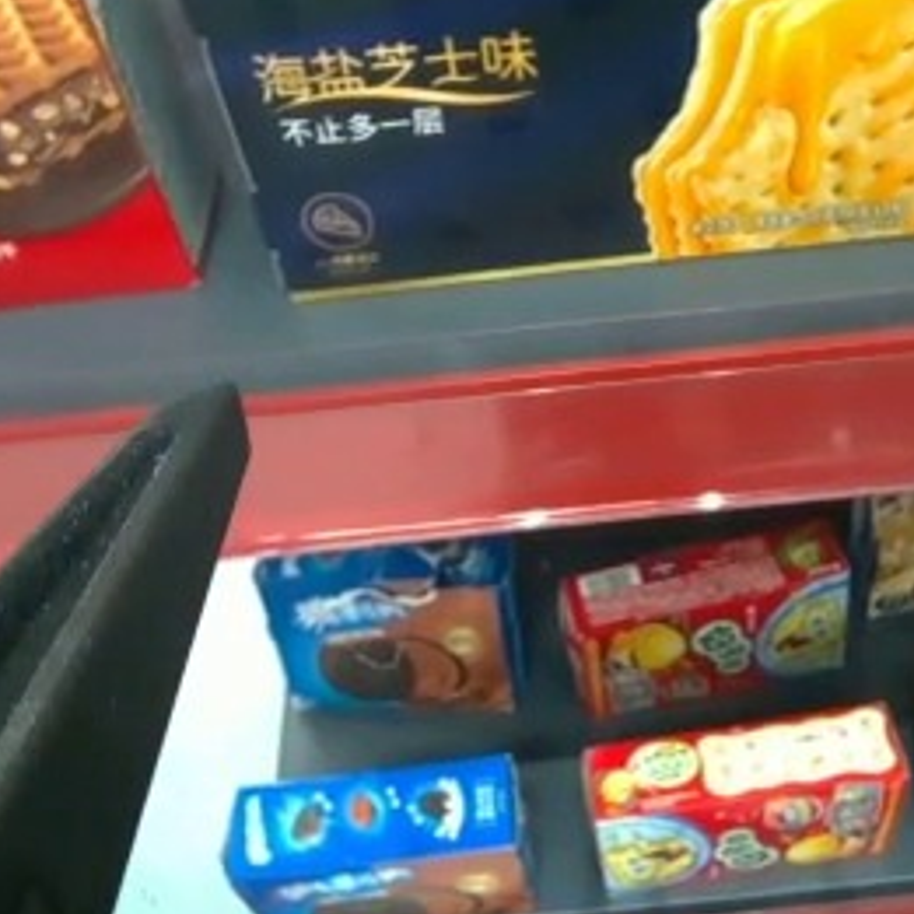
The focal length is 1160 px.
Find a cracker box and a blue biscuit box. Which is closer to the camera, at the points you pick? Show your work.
Cracker box: at (583, 64), depth ≈ 22.9 cm
Blue biscuit box: at (372, 852), depth ≈ 49.6 cm
Depths: 22.9 < 49.6
Closer to the camera: cracker box
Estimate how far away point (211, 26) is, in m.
0.218
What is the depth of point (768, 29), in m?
0.227
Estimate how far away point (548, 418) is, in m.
0.254
